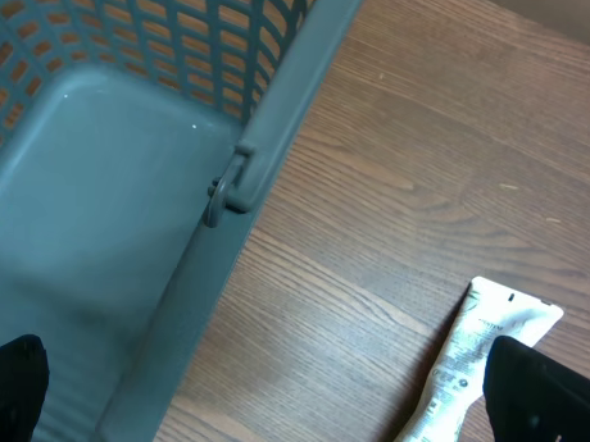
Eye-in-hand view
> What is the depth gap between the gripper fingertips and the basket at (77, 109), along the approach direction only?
13.8 inches
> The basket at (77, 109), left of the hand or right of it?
left
